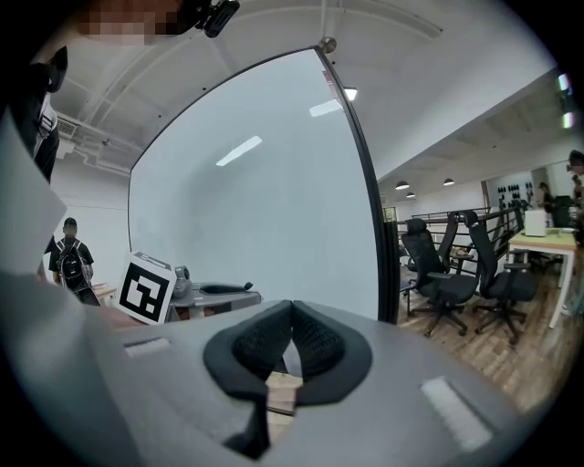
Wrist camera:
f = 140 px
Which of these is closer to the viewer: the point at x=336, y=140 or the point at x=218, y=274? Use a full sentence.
Comparing the point at x=336, y=140 with the point at x=218, y=274, the nearer to the camera is the point at x=336, y=140.
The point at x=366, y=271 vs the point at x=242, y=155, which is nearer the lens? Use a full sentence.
Measured from the camera, the closer of the point at x=366, y=271 and the point at x=242, y=155 is the point at x=366, y=271.
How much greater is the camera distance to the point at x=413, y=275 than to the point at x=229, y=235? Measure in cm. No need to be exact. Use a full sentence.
Relative to the camera, the point at x=413, y=275 is deeper than the point at x=229, y=235 by 158 cm.
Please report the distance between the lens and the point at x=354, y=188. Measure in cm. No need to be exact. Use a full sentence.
The point at x=354, y=188 sits 23 cm from the camera.
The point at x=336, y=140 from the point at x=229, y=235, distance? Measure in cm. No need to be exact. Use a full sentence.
The point at x=336, y=140 and the point at x=229, y=235 sit about 31 cm from each other.
